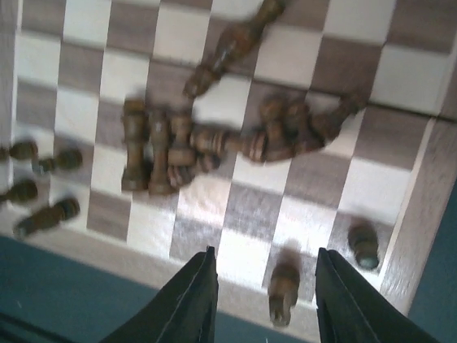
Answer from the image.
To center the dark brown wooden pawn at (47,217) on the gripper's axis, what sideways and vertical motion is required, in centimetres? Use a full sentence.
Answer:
The sideways and vertical offset from the gripper's axis to the dark brown wooden pawn at (47,217) is 13.0 centimeters left and 4.4 centimeters down.
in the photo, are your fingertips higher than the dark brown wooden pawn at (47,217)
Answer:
No.
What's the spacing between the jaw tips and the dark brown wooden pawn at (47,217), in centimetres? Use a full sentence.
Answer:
The dark brown wooden pawn at (47,217) lies roughly 15.9 centimeters from the fingertips.
